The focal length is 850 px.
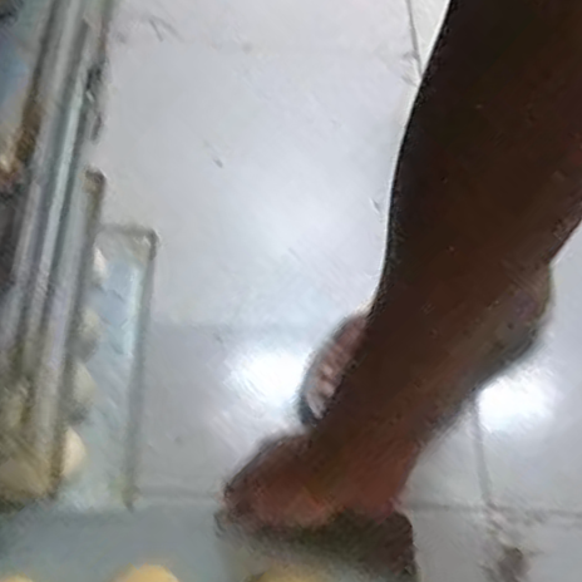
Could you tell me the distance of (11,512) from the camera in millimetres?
549

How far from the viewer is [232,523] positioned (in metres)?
0.520

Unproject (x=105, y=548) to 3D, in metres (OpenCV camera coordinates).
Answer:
(-0.126, 0.175, 0.554)

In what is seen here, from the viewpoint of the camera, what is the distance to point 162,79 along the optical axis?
1.032 m

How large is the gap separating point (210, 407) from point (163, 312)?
0.359 ft

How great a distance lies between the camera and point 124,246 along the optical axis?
0.800 m

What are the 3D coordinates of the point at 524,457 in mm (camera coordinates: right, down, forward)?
(291, 211, 1080)

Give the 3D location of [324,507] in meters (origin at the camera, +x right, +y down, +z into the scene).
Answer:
(0.017, 0.118, 0.453)

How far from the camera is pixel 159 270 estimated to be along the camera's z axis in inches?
31.78

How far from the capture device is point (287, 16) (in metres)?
1.275

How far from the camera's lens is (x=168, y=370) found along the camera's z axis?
755mm

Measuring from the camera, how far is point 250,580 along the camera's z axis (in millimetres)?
504

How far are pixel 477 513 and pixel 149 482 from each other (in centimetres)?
27.2

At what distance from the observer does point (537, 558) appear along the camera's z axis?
2.292ft

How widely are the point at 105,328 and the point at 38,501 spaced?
0.221m
